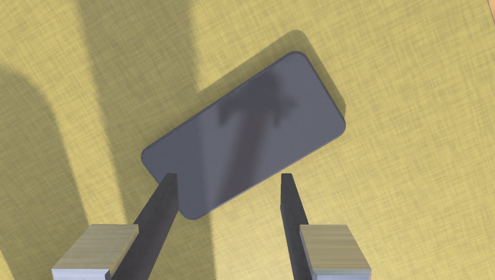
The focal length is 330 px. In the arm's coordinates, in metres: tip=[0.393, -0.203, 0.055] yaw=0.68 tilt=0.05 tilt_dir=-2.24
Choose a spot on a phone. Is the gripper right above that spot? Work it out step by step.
Phone: pixel (247, 135)
Where the gripper would land: (242, 142)
Error right in the image ~ 0.004 m
Error up in the image ~ 0.006 m
Image right, in the arm's axes = (cos(yaw), sin(yaw)) = (cos(0.68), sin(0.68)) = (0.778, 0.629)
Image up, in the arm's axes = (-sin(yaw), cos(yaw)) = (-0.629, 0.778)
Move = error right * image right + error up * image up = 0.004 * (0.778, 0.629) + 0.006 * (-0.629, 0.778) = (-0.001, 0.007) m
Target = tip + move = (0.393, -0.203) + (-0.001, 0.007) = (0.392, -0.196) m
Length of the move = sqrt((-0.001)**2 + 0.007**2) = 0.007 m
Lined up (within 0.02 m)? 0.007 < 0.02, so yes
